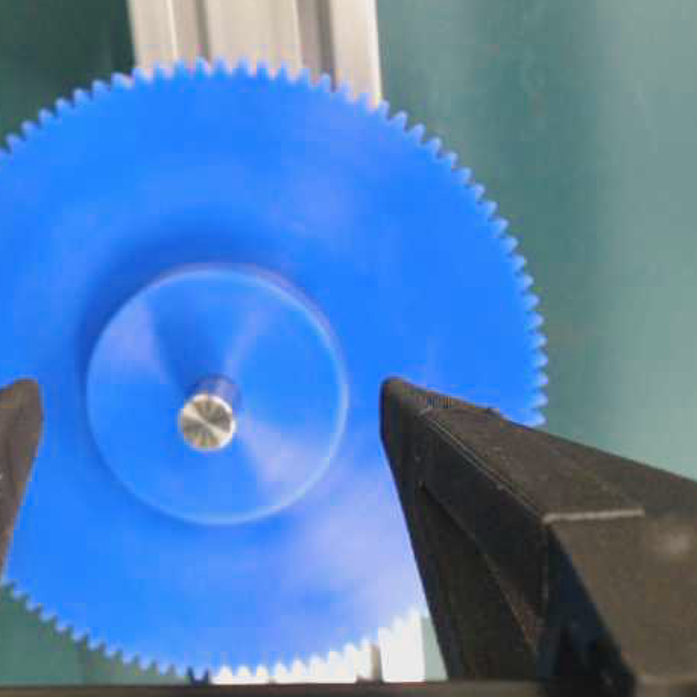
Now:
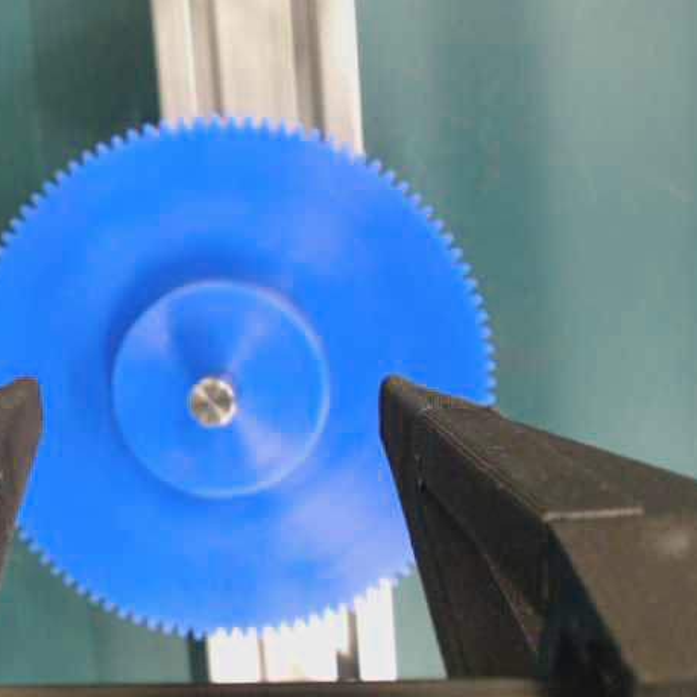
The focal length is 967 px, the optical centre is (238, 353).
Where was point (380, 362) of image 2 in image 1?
[408, 361]
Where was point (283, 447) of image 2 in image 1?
[293, 467]
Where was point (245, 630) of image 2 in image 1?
[252, 669]
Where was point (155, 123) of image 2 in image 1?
[129, 71]
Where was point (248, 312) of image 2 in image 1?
[247, 303]
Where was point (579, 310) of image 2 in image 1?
[638, 281]
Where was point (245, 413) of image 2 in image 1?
[247, 429]
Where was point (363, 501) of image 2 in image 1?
[391, 524]
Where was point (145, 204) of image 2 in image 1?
[117, 173]
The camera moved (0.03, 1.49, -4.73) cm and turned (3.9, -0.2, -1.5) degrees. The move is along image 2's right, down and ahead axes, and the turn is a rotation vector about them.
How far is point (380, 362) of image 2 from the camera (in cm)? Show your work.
Match in image 1: (408, 361)
Lens distortion: small
Without the rotation = (408, 361) rotated by (-3.9, 0.2, 1.5) degrees = (411, 431)
Parallax in y = 431 - 362 = 69 px
Pixels from centre = 431 - 353 = 78 px
Depth = (focal length * move down - pixels from centre * move ahead) / parallax = (967 * 1.49 - 78 * (-4.73)) / 69 = (1440.83 - (-368.94)) / 69 = 1809.77 / 69 = 26.2 cm
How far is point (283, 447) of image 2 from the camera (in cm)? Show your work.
Match in image 1: (293, 467)
Lens distortion: small
Without the rotation = (293, 467) rotated by (-3.9, 0.2, 1.5) degrees = (293, 536)
Parallax in y = 536 - 447 = 89 px
Pixels from centre = 536 - 353 = 183 px
Depth = (focal length * move down - pixels from centre * move ahead) / parallax = (967 * 1.49 - 183 * (-4.73)) / 89 = (1440.83 - (-865.59)) / 89 = 2306.42 / 89 = 25.9 cm
